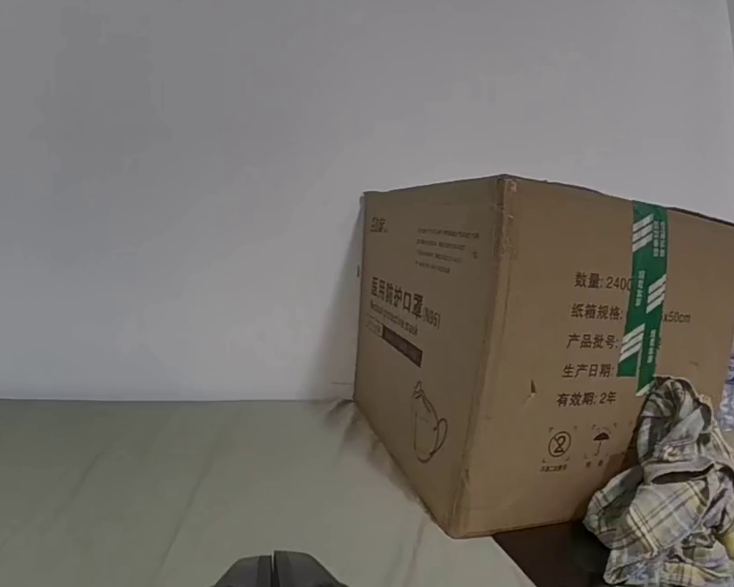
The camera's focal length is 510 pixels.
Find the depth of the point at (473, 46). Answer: 1.201 metres
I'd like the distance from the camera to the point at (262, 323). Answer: 1.153 metres
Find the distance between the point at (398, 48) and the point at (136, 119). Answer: 0.632 metres
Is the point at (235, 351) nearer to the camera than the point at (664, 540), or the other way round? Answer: the point at (664, 540)
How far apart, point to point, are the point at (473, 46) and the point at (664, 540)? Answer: 1.145 metres
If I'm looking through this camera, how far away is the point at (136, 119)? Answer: 1.002 metres
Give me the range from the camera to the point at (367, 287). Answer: 1.162 metres
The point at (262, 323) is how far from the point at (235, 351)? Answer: 0.091 metres
